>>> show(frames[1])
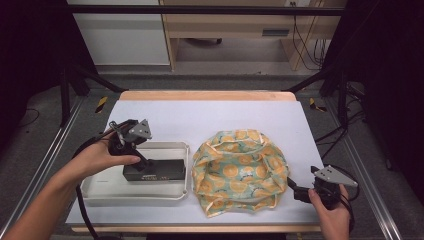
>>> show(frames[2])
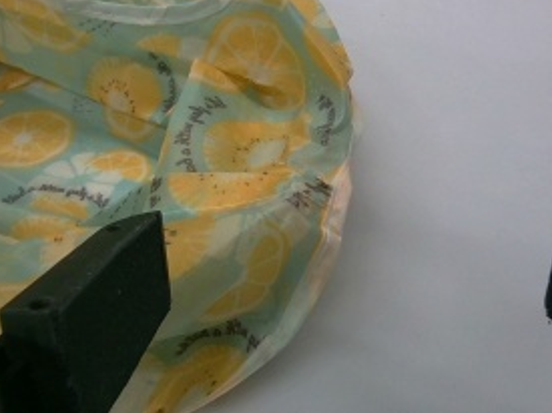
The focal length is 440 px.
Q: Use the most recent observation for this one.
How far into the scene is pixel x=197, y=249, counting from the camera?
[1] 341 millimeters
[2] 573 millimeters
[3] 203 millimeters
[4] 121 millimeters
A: [4]
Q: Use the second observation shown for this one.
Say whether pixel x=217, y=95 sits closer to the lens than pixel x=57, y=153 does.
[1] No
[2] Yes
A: [2]
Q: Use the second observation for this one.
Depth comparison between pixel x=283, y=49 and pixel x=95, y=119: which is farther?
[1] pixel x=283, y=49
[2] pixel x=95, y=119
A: [2]
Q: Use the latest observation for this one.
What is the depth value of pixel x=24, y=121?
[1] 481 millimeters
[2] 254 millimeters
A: [2]
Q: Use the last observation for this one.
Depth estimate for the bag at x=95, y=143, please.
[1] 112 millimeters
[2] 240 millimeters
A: [2]
